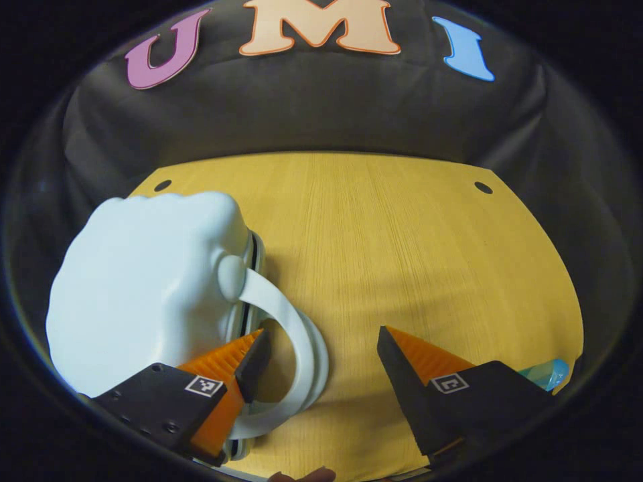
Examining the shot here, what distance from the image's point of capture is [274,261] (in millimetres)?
291

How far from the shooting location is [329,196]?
0.393 m

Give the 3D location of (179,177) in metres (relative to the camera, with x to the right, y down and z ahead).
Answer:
(-0.395, -0.202, 0.478)

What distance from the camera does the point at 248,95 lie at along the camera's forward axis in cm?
37.3

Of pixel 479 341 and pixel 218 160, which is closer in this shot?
pixel 479 341

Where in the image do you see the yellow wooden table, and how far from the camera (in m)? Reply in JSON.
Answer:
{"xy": [416, 254], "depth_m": 0.297}

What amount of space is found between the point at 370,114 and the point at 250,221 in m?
0.406

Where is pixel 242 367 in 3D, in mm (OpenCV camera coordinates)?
(-43, 78, 91)

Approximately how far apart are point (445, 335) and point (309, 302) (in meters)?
0.178

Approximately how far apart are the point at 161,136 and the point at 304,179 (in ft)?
1.551

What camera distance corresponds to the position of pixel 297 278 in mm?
272

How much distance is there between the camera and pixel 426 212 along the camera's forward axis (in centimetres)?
36.4

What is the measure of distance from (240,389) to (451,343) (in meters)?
0.241

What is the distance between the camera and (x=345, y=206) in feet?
1.223

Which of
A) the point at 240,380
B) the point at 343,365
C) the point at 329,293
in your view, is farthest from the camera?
the point at 329,293

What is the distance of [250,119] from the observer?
433mm

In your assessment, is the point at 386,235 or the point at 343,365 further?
the point at 386,235

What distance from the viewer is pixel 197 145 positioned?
1.559ft

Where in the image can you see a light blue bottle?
[544,371]
